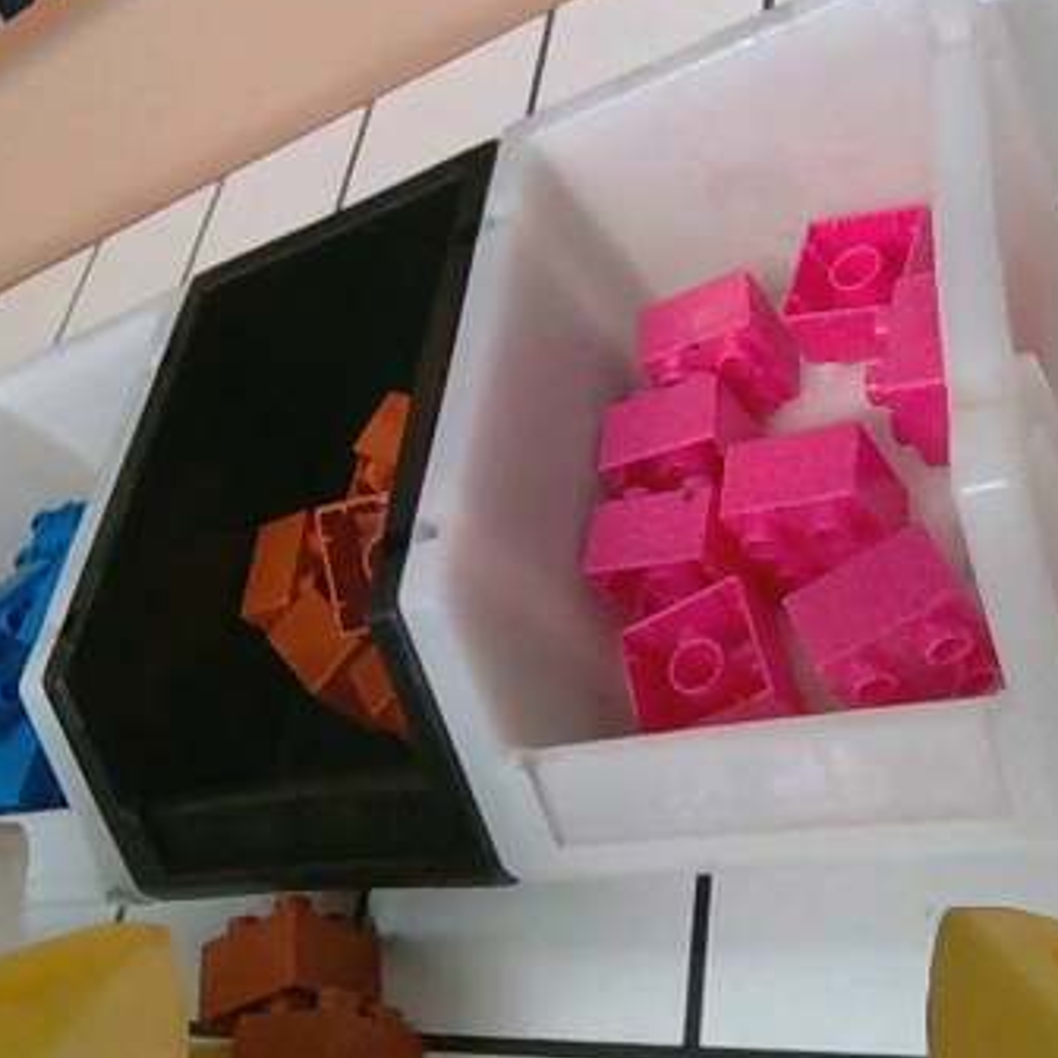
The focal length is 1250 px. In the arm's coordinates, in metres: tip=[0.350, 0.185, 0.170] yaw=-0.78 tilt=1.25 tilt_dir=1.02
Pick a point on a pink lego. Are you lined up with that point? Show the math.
Pink lego: at (722, 325)
Going straight down, the gripper lands: below the image
Gap right in the image ~ -0.021 m
Gap up in the image ~ 0.200 m
Image right, in the arm's axes = (cos(yaw), sin(yaw)) = (cos(-0.78), sin(-0.78)) = (0.711, -0.703)
Image up, in the arm's axes = (-sin(yaw), cos(yaw)) = (0.703, 0.711)
Move = gap right * image right + gap up * image up = -0.021 * (0.711, -0.703) + 0.200 * (0.703, 0.711) = (0.126, 0.157) m
Target = tip + move = (0.350, 0.185) + (0.126, 0.157) = (0.476, 0.342) m
Distance to move = sqrt(0.126**2 + 0.157**2) = 0.201 m
Lined up (within 0.02 m)? 0.201 >= 0.02, so no
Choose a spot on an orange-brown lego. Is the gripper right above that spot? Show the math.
Orange-brown lego: at (288, 955)
Going straight down, the gripper lands: below the image
Gap right in the image ~ -0.154 m
Gap up in the image ~ 0.079 m
Image right, in the arm's axes = (cos(yaw), sin(yaw)) = (cos(-0.78), sin(-0.78)) = (0.711, -0.703)
Image up, in the arm's axes = (-sin(yaw), cos(yaw)) = (0.703, 0.711)
Move = gap right * image right + gap up * image up = -0.154 * (0.711, -0.703) + 0.079 * (0.703, 0.711) = (-0.054, 0.164) m
Target = tip + move = (0.350, 0.185) + (-0.054, 0.164) = (0.296, 0.349) m
Distance to move = sqrt((-0.054)**2 + 0.164**2) = 0.173 m
Lined up (within 0.02 m)? 0.173 >= 0.02, so no
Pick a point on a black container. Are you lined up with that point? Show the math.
Black container: at (190, 694)
Going straight down, the gripper lands: below the image
Gap right in the image ~ -0.189 m
Gap up in the image ~ 0.156 m
Image right, in the arm's axes = (cos(yaw), sin(yaw)) = (cos(-0.78), sin(-0.78)) = (0.711, -0.703)
Image up, in the arm's axes = (-sin(yaw), cos(yaw)) = (0.703, 0.711)
Move = gap right * image right + gap up * image up = -0.189 * (0.711, -0.703) + 0.156 * (0.703, 0.711) = (-0.025, 0.244) m
Target = tip + move = (0.350, 0.185) + (-0.025, 0.244) = (0.325, 0.429) m
Distance to move = sqrt((-0.025)**2 + 0.244**2) = 0.245 m
Lined up (within 0.02 m)? 0.245 >= 0.02, so no
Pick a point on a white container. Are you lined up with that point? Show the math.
White container: at (870, 96)
Going straight down, the gripper lands: below the image
Gap right in the image ~ 0.032 m
Gap up in the image ~ 0.223 m
Image right, in the arm's axes = (cos(yaw), sin(yaw)) = (cos(-0.78), sin(-0.78)) = (0.711, -0.703)
Image up, in the arm's axes = (-sin(yaw), cos(yaw)) = (0.703, 0.711)
Move = gap right * image right + gap up * image up = 0.032 * (0.711, -0.703) + 0.223 * (0.703, 0.711) = (0.180, 0.136) m
Target = tip + move = (0.350, 0.185) + (0.180, 0.136) = (0.530, 0.321) m
Distance to move = sqrt(0.180**2 + 0.136**2) = 0.226 m
Lined up (within 0.02 m)? 0.226 >= 0.02, so no
